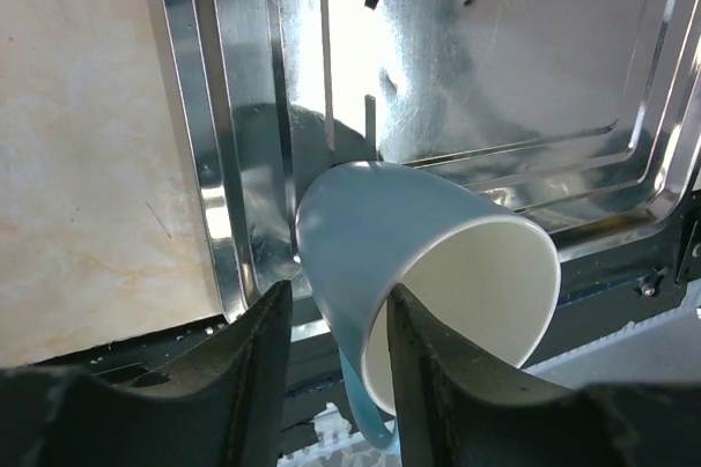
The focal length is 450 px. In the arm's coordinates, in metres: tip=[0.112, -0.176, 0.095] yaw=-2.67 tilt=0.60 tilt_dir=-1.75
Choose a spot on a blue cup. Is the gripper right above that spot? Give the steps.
Blue cup: at (381, 225)
Spot straight below the gripper: (339, 293)
Gap right in the picture ≈ 0.018 m
Gap up in the picture ≈ 0.019 m
Picture right, in the arm's axes = (cos(yaw), sin(yaw)) = (cos(-2.67), sin(-2.67)) = (-0.891, -0.454)
Picture up, in the arm's axes = (-sin(yaw), cos(yaw)) = (0.454, -0.891)
Move = gap right · picture right + gap up · picture up = 0.018 · (-0.891, -0.454) + 0.019 · (0.454, -0.891) = (-0.007, -0.025) m
Goal = tip + move = (0.112, -0.176) + (-0.007, -0.025) = (0.105, -0.201) m
Distance to move = √((-0.007)² + (-0.025)²) = 0.026 m
Lined up (within 0.02 m)? 0.026 ≥ 0.02, so no
